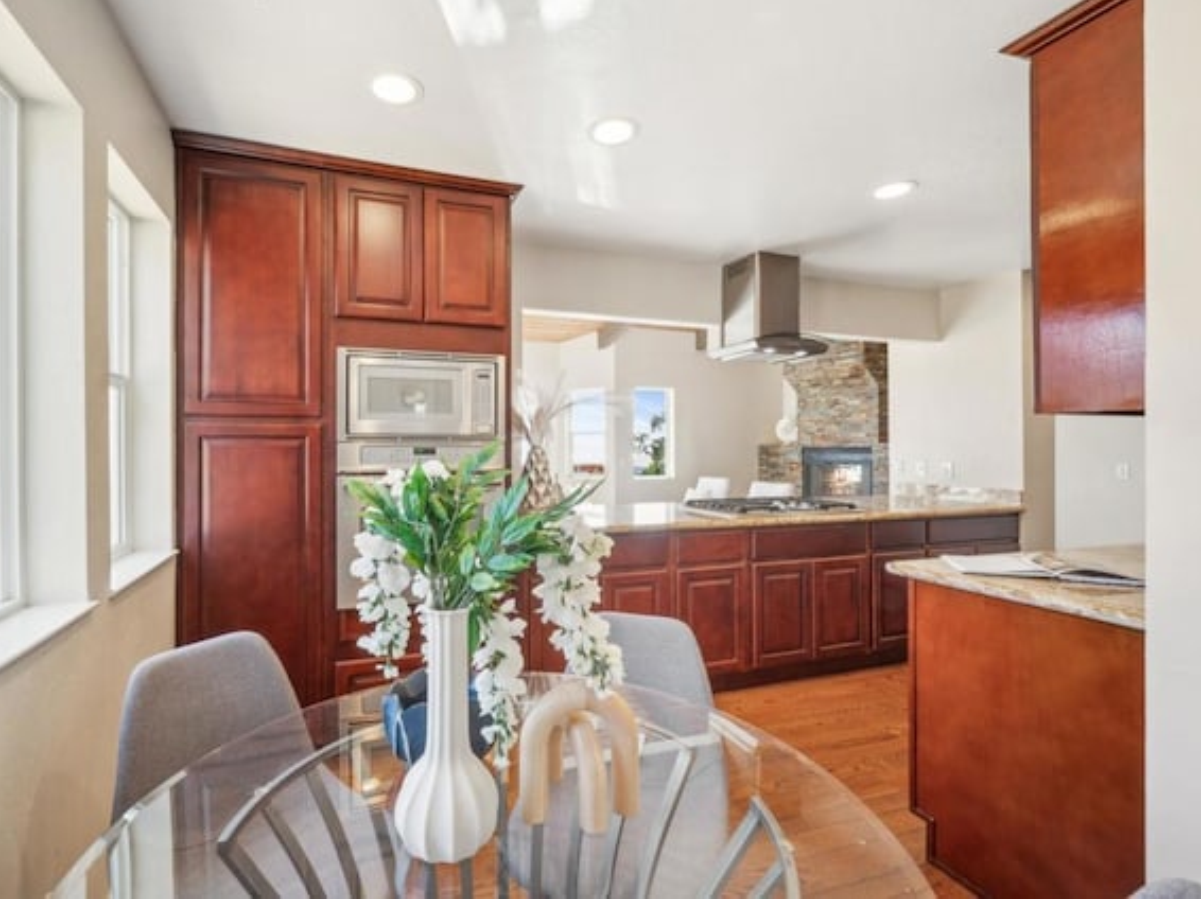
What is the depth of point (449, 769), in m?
0.92
